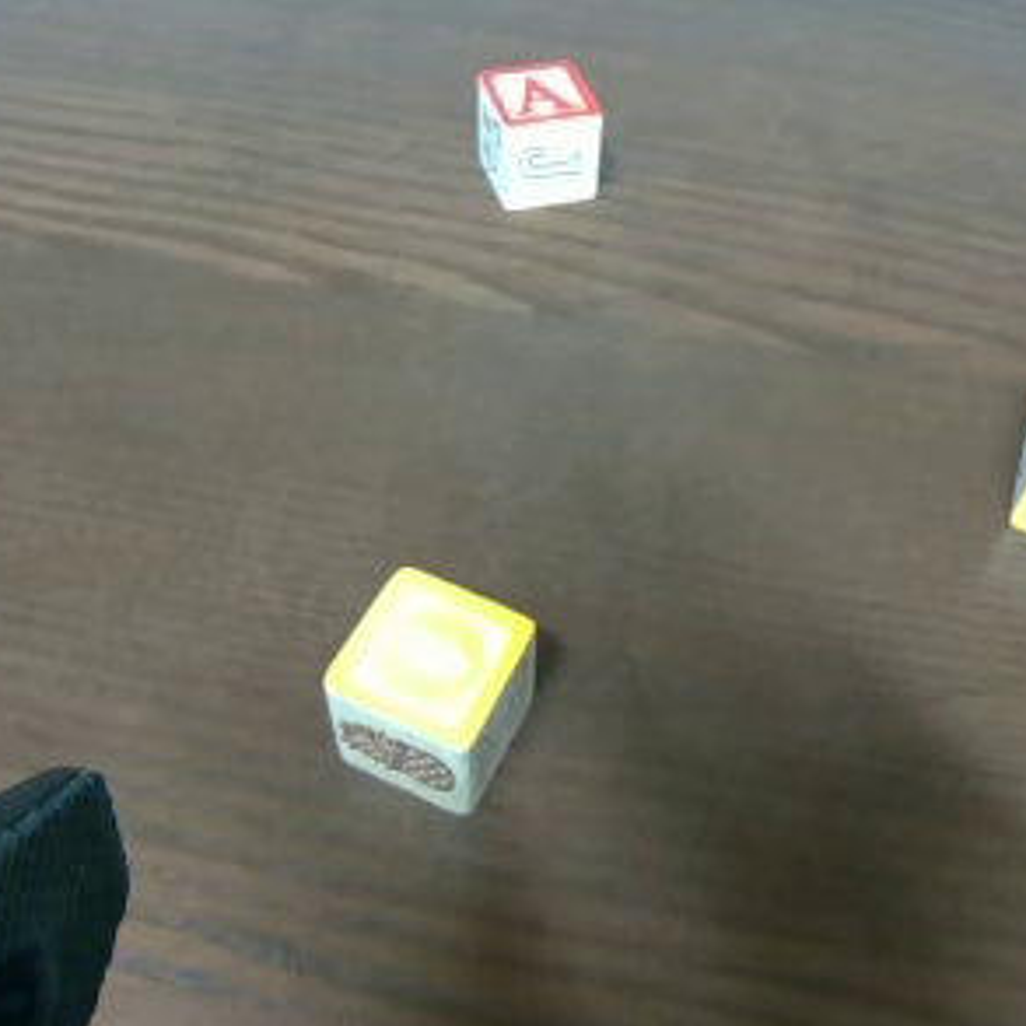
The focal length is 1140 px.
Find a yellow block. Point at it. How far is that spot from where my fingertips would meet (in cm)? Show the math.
Where the fingertips would meet: pixel (619, 835), depth ≈ 9.5 cm
Yellow block: pixel (425, 663), depth ≈ 20.7 cm
Forward = object depth − fingertip depth = 20.7 − 9.5 = 11.2 cm
Right of the fingertips ≈ -3.7 cm
Down from the fingertips ≈ 0.8 cm
Total distance = √(forward² + right² + down²) = √(11.2² + (-3.7)² + 0.8²) = 11.8 cm
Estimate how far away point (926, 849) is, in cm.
22.5
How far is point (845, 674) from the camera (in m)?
0.25
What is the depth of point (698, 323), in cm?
31.8
